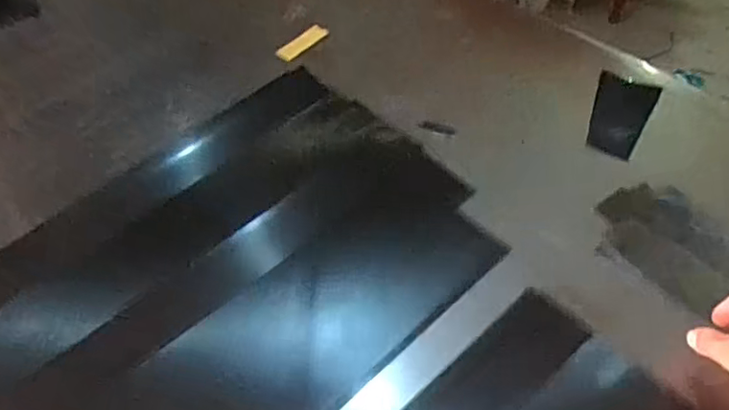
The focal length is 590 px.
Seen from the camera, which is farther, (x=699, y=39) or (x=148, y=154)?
(x=699, y=39)

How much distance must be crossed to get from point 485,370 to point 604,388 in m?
0.095

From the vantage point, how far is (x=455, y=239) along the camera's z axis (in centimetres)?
60.1

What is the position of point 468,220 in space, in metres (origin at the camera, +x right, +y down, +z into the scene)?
(0.108, 0.016, 0.613)

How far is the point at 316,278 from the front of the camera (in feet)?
1.870

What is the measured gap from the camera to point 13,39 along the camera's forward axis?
891 mm

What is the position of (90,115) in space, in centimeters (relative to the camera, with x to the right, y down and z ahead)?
(-35.9, -11.8, 77.7)

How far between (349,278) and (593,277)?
0.233 metres

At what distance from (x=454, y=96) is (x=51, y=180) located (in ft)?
1.613

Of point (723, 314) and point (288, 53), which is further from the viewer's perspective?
point (288, 53)

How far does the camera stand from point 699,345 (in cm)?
46.2

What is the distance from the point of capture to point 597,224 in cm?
61.0

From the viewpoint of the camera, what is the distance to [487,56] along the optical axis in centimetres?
76.5

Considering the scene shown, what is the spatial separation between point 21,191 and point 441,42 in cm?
54.8

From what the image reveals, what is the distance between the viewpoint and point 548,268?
1.892 feet

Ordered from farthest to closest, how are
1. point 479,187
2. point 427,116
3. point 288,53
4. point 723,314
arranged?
point 288,53 → point 427,116 → point 479,187 → point 723,314

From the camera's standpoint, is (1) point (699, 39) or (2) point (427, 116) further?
(1) point (699, 39)

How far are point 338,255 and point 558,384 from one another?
23.2 centimetres

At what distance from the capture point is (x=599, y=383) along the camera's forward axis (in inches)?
18.90

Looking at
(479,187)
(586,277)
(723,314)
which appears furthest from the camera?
(479,187)

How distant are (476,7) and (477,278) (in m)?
0.430

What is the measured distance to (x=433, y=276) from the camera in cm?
57.4

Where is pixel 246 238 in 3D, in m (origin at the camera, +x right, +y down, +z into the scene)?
(-0.117, 0.033, 0.588)
